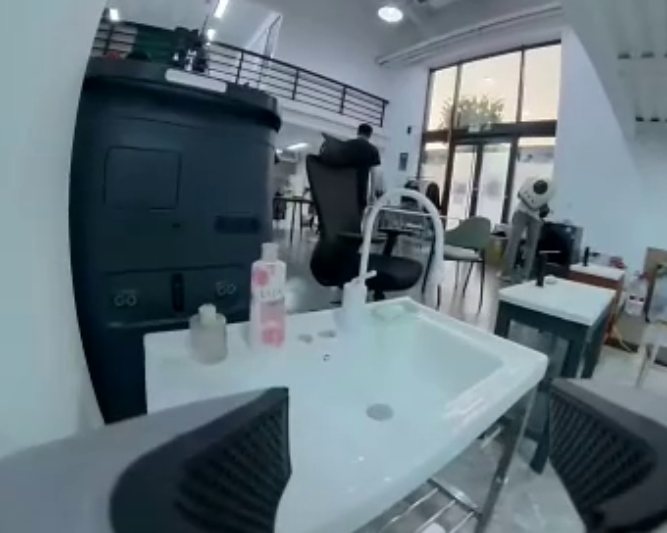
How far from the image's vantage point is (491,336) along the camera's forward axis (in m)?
0.659

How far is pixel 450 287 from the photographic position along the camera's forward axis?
3.367 meters

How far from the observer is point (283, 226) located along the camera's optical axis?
19.081 feet

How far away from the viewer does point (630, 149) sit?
8.860 ft

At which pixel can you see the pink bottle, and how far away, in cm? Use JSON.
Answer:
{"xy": [271, 298], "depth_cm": 58.0}

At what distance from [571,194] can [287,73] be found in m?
5.735

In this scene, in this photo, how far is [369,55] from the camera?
5.996 meters

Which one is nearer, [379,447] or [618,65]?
[379,447]

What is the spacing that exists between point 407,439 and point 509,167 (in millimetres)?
5821

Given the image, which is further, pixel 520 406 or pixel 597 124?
pixel 597 124

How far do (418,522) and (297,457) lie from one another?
3.046ft

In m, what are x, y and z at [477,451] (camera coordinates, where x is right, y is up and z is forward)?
(0.636, -0.909, 1.177)

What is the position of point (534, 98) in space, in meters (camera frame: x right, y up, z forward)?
(3.530, 3.127, 4.078)

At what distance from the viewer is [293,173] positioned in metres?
5.805

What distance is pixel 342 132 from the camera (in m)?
6.309

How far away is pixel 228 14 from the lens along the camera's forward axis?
455.9cm

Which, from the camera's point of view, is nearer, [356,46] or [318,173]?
[318,173]

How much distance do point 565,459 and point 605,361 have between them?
289.0 cm
